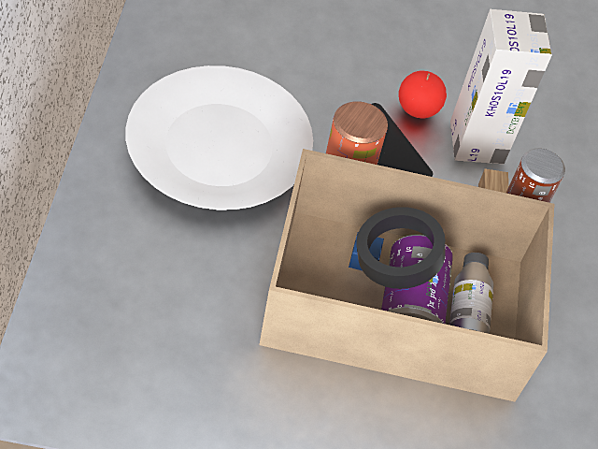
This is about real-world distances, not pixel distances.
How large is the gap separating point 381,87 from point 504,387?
48.3 cm

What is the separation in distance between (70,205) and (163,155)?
0.447ft

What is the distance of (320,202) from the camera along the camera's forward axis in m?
1.30

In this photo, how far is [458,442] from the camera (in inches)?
46.18

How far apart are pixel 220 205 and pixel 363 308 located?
0.878 feet

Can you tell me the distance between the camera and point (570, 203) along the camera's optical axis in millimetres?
1391

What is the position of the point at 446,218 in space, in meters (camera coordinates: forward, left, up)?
(1.281, -0.178, 0.007)

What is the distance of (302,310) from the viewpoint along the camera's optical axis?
1137 millimetres

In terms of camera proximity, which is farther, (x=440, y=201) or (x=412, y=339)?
(x=440, y=201)

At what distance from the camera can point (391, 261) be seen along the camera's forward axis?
4.080ft

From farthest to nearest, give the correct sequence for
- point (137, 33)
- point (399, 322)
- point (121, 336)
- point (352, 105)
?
point (137, 33)
point (352, 105)
point (121, 336)
point (399, 322)

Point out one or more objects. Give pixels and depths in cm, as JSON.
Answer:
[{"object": "plate", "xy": [218, 137], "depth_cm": 138.1}, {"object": "bottle", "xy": [473, 295], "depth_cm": 123.0}]

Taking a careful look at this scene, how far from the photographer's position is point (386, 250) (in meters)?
1.31

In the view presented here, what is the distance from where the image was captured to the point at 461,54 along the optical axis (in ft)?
5.02

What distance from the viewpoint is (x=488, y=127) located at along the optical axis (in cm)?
135.6

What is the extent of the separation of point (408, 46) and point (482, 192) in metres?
0.37

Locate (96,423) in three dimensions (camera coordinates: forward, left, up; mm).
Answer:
(1136, 217, -213)

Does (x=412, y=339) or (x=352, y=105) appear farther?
(x=352, y=105)
